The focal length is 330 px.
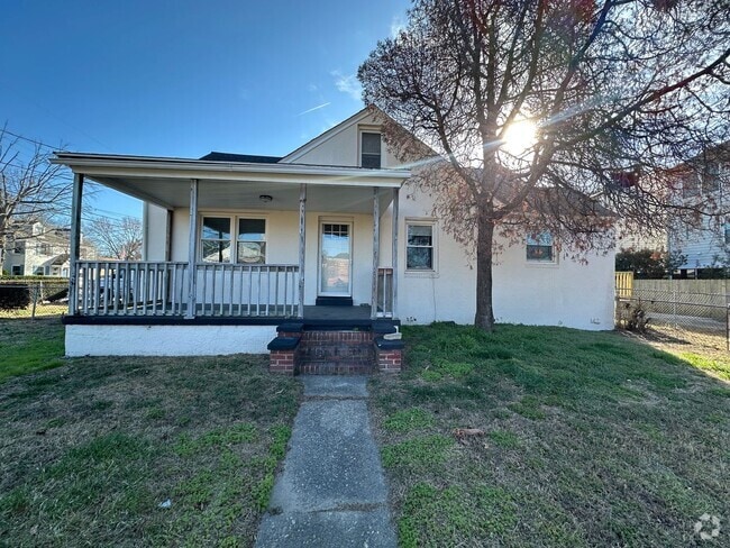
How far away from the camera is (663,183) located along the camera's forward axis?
19.4 ft

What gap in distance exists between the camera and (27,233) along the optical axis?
65.4 feet

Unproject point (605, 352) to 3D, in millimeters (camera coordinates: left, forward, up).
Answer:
(-4527, 6203, -1467)

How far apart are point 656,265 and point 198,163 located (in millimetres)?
22169

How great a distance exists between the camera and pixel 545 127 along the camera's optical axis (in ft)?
19.4

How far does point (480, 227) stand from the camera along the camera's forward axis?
7223mm

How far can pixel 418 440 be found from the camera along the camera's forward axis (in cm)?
299

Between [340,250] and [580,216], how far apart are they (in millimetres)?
5556

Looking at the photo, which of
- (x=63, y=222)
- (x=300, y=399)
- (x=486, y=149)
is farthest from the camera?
(x=63, y=222)

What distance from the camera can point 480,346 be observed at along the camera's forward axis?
595 centimetres

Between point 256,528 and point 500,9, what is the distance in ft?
25.4

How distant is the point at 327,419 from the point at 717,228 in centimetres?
783

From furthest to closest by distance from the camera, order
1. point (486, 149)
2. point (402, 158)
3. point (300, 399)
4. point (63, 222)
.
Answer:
point (63, 222), point (402, 158), point (486, 149), point (300, 399)

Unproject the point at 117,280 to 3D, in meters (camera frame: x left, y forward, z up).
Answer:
(4.28, 5.70, -0.11)

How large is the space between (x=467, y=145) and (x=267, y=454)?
22.3 feet

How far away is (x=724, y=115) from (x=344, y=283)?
775cm

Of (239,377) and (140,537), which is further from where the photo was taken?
(239,377)

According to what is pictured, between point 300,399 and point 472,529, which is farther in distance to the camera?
point 300,399

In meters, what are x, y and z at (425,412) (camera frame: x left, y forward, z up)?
(-0.65, 3.58, -1.50)

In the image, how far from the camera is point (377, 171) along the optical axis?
5.80m

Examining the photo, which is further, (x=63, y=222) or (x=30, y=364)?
(x=63, y=222)

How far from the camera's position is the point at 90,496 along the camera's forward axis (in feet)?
7.20

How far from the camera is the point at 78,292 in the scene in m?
5.64
